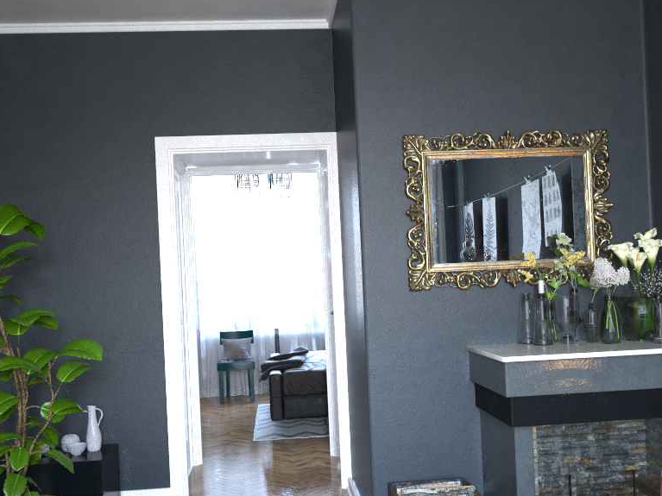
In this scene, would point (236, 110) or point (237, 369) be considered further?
point (237, 369)

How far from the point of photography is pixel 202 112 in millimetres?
4891

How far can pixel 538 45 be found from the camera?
390 centimetres

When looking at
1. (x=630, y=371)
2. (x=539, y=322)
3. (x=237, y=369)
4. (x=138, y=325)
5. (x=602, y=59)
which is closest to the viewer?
(x=630, y=371)

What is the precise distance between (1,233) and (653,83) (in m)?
3.27

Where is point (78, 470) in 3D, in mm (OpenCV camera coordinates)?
(-1398, 1235, 4210)

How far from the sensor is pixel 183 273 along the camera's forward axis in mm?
5666

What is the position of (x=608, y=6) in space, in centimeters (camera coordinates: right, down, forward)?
(141, -123, 393)

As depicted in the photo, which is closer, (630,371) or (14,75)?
(630,371)

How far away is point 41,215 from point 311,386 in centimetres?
287

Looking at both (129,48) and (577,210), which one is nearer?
(577,210)

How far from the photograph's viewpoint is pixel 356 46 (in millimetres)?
3826

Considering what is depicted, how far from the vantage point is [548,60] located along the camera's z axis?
3896 mm

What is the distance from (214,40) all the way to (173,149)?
0.74m

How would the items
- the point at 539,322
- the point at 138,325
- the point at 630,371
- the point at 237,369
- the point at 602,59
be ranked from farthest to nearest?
the point at 237,369
the point at 138,325
the point at 602,59
the point at 539,322
the point at 630,371

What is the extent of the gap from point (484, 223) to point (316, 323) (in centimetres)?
573

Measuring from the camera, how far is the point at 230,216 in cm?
941

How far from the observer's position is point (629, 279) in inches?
144

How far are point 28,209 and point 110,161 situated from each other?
0.58 metres

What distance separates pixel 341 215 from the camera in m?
4.79

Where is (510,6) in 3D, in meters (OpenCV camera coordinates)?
(0.90, -1.21, 3.89)

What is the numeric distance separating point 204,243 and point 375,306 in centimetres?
584

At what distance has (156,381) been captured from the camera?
4785 mm
